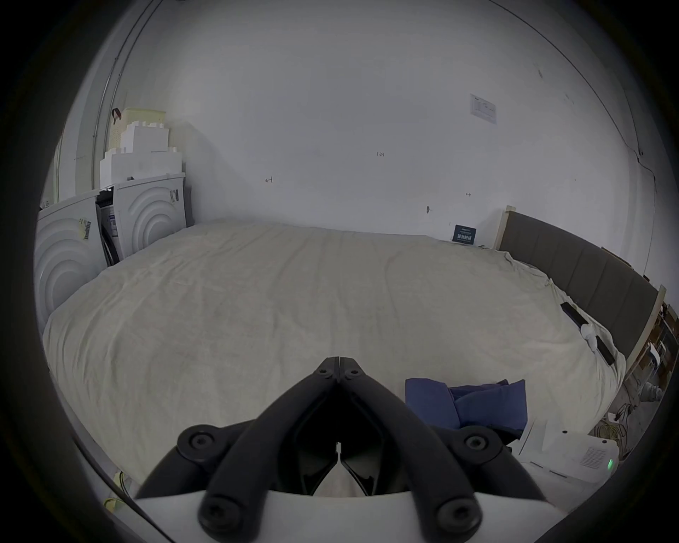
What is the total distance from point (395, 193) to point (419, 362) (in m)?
1.011

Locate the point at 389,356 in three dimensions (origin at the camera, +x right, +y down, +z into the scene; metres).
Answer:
(0.086, 0.147, 0.326)

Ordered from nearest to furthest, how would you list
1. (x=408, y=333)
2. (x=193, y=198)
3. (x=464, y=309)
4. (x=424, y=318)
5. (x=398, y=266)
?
1. (x=408, y=333)
2. (x=424, y=318)
3. (x=464, y=309)
4. (x=398, y=266)
5. (x=193, y=198)

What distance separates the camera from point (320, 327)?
37.6cm

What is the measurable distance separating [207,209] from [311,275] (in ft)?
3.677

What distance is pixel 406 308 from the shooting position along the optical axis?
45.5cm

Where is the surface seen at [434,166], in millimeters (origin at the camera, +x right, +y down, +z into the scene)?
(558, -631, 1003)

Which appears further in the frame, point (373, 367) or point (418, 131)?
point (418, 131)

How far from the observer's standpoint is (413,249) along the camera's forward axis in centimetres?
87.7

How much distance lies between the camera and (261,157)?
101.9cm

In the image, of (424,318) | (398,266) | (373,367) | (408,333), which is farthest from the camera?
(398,266)

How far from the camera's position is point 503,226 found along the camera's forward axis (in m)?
1.044

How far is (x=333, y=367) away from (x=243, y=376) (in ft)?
0.783

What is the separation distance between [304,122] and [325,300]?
1049 millimetres

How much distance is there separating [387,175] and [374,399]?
1181mm

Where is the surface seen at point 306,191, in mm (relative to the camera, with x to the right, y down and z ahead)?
(-198, -472, 1106)

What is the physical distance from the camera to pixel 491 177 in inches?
38.72

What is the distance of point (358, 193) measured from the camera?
43.40 inches

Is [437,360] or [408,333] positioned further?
[408,333]

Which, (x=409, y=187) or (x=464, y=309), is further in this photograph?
(x=409, y=187)

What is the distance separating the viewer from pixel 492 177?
983 mm

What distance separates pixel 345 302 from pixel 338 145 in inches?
37.29

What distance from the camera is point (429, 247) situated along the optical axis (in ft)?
3.074
